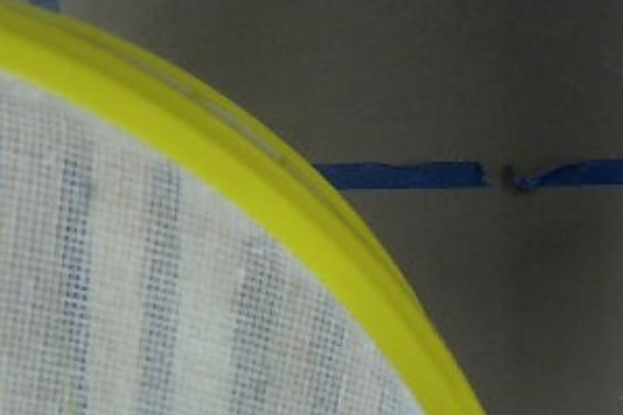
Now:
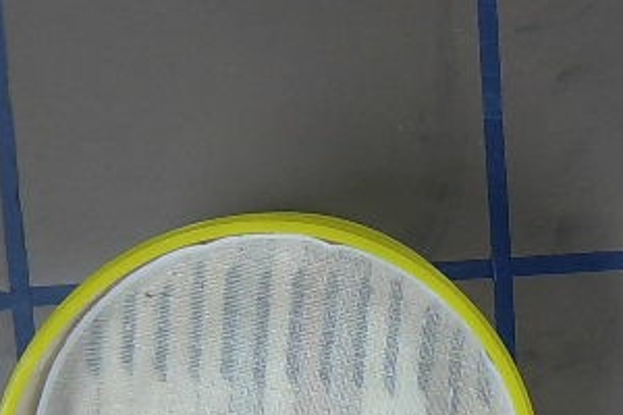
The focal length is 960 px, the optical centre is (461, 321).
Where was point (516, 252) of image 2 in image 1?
hidden
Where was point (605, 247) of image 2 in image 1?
hidden
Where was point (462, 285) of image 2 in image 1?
hidden
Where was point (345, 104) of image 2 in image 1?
out of view
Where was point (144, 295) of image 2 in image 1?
out of view
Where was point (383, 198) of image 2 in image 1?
out of view
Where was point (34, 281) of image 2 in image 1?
out of view
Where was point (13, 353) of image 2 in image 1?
out of view
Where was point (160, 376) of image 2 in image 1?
out of view
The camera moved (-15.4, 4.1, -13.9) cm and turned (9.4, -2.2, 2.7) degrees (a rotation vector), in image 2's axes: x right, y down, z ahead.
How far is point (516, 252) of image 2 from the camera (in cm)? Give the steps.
Same point in image 1: hidden, so can't triangulate
Depth by eye ~ 50.0 cm
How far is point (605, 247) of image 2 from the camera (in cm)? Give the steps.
Same point in image 1: hidden, so can't triangulate
Depth by eye ~ 50.3 cm
